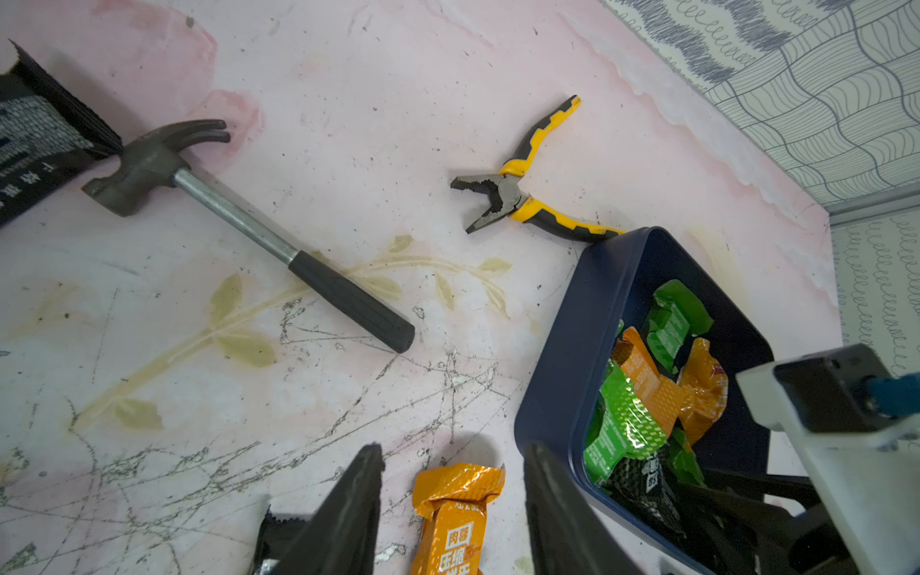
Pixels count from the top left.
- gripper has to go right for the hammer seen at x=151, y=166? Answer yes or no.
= No
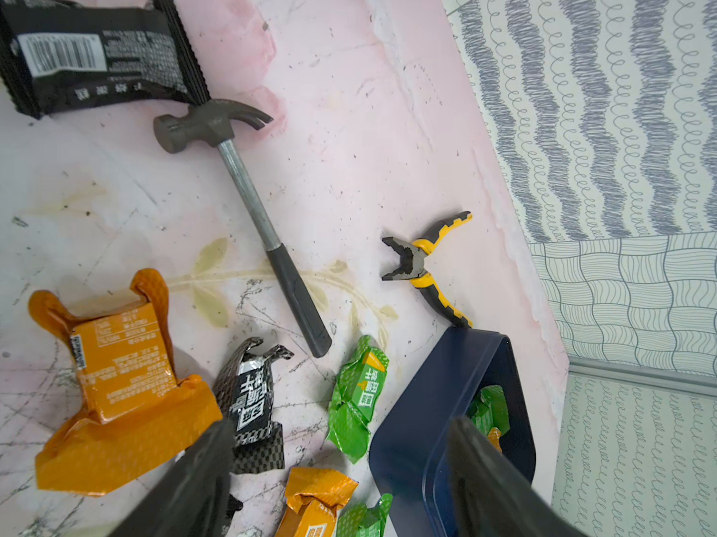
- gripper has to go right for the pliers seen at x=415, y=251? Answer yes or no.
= Yes
